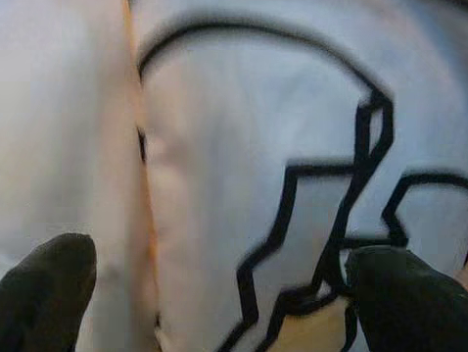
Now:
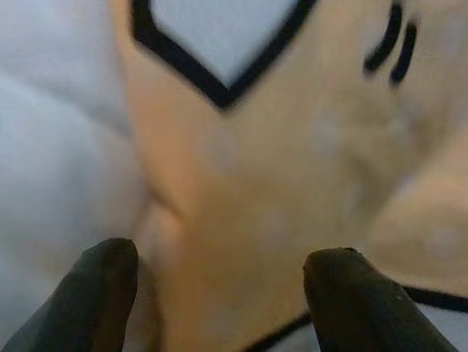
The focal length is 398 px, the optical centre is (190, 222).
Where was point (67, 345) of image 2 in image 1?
on the gripper
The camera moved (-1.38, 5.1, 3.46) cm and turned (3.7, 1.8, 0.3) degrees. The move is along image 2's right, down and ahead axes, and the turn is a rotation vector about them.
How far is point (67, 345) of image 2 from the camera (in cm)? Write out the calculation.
Match in image 1: it moves with the camera, so can't triangulate
Depth ~ 6.3 cm
